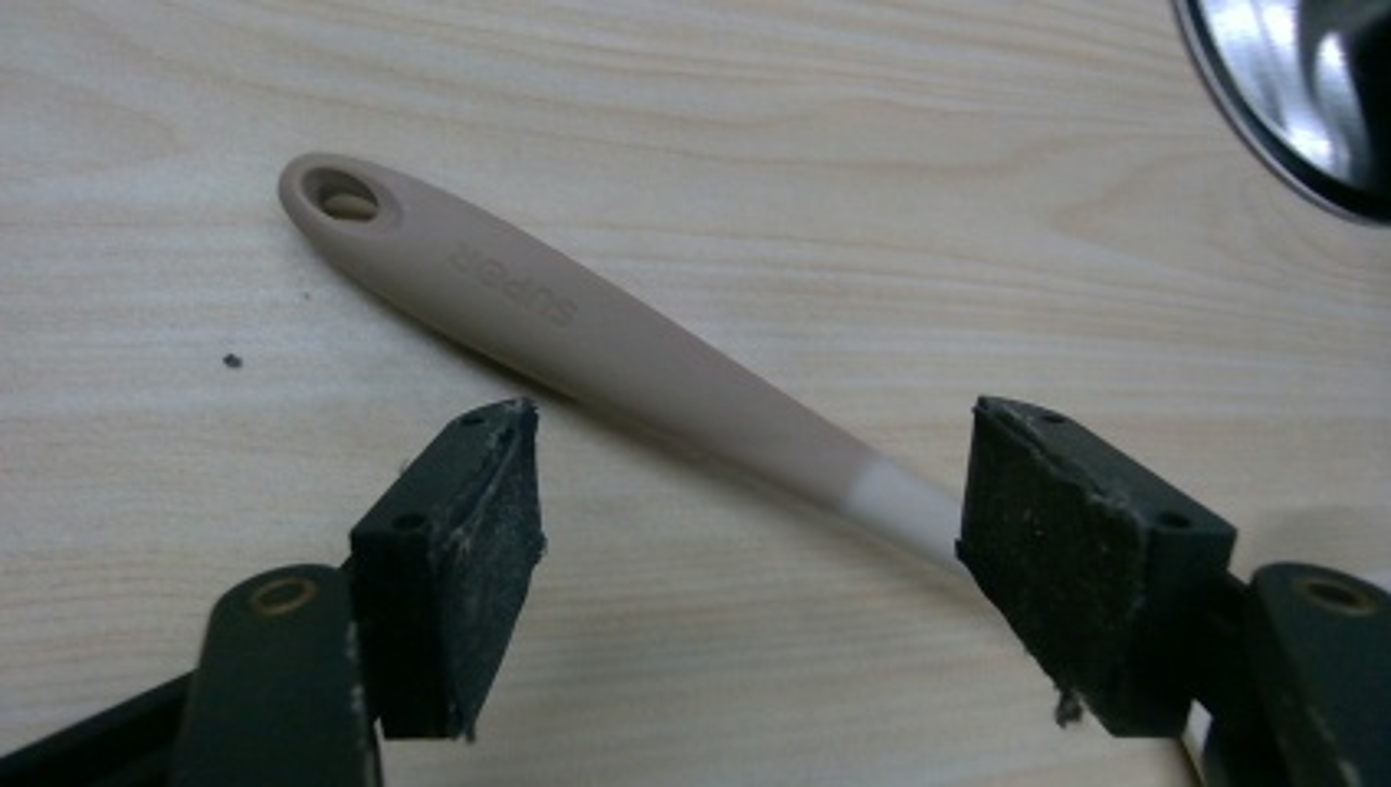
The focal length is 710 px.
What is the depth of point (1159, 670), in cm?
7.0
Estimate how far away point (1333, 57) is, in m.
0.242
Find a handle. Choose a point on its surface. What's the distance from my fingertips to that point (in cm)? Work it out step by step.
Where the fingertips would meet: pixel (756, 441), depth ~ 11.4 cm
Handle: pixel (575, 329), depth ~ 13.3 cm
Forward = object depth - fingertip depth = 13.3 - 11.4 = 1.9 cm
Right of the fingertips ~ -3.2 cm
Down from the fingertips ~ -2.0 cm
Straight-line distance = sqrt(forward**2 + right**2 + down**2) = sqrt(1.9**2 + (-3.2)**2 + (-2.0)**2) = 4.2 cm
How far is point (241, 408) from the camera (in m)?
0.129
